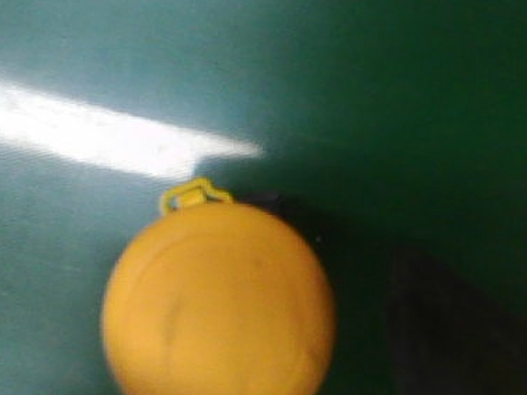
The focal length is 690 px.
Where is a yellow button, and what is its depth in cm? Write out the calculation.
Location: (218, 325)
Edges: (113, 269), (322, 380)
Span in the image = sqrt((322 - 113)^2 + (380 - 269)^2) = 237 px
Actual span ≈ 4.6 cm
Distance = focal length * actual span / span in the image = 690 * 4.6 / 237 = 13.4 cm
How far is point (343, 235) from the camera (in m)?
0.185
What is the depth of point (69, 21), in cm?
20.0
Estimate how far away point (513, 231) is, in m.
0.180
